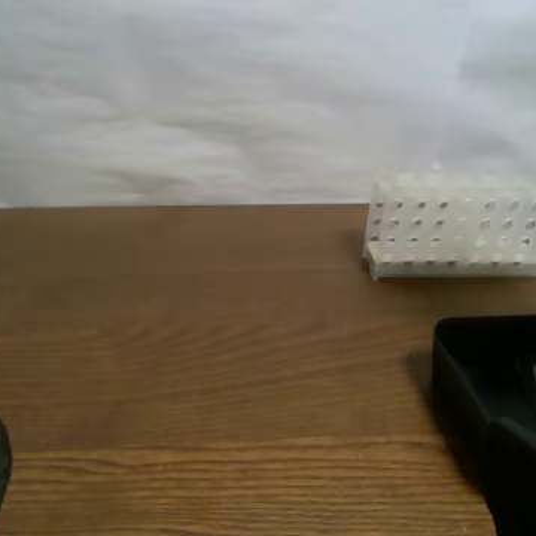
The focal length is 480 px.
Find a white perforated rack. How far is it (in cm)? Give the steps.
Location: (454, 224)
Endpoints: (470, 176), (470, 274)
Size in the image = 274 - 176 = 98 px
Physical size: about 9.8 cm
Distance = focal length * physical size / size in the image = 480 * 9.8 / 98 = 48.0 cm
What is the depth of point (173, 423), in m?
0.325
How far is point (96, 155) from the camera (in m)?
0.602
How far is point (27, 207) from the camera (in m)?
0.632
